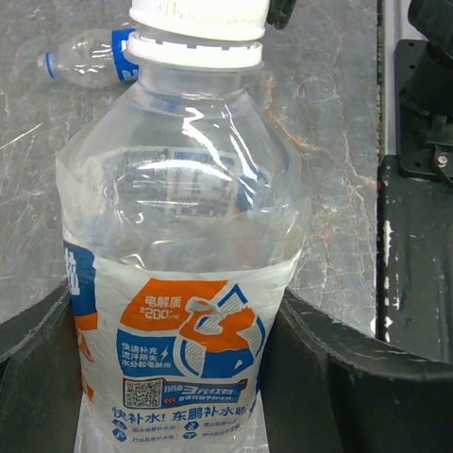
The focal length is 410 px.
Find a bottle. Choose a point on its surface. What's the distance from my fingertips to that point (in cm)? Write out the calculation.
Where the fingertips would meet: at (173, 278), depth ≈ 14.9 cm
Bottle: at (88, 61), depth ≈ 46.6 cm
Ahead = object depth − fingertip depth = 46.6 − 14.9 = 31.7 cm
Right of the fingertips ≈ -10.2 cm
Down from the fingertips ≈ -20.9 cm
Straight-line distance = √(ahead² + right² + down²) = √(31.7² + (-10.2)² + (-20.9)²) = 39.3 cm
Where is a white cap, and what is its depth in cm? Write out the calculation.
Pixel: (224, 25)
Edges: (136, 20), (265, 20)
Size in the image = 265 − 136 = 129 px
True size ≈ 2.6 cm
Depth = focal length × true size / size in the image = 410 × 2.6 / 129 = 8.3 cm
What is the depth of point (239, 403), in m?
0.117
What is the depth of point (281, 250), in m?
0.096
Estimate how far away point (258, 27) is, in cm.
8.1
